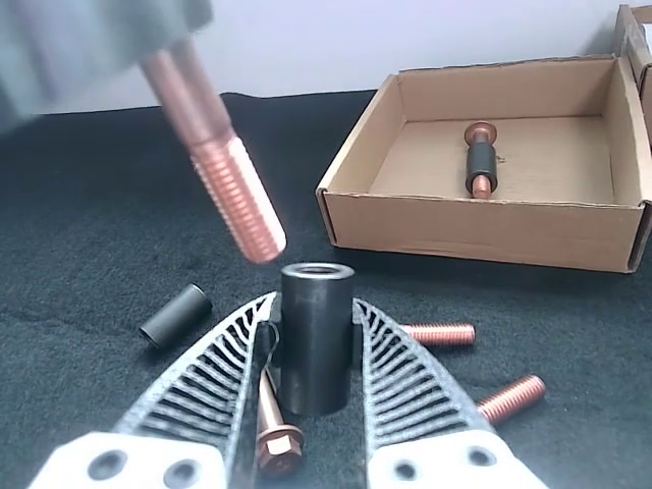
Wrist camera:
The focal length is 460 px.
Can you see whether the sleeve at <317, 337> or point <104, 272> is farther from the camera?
point <104, 272>
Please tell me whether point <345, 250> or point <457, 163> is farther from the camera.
point <457, 163>
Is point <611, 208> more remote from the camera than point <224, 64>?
no
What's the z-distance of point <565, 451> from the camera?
16.3 centimetres
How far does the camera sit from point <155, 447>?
7.6 centimetres
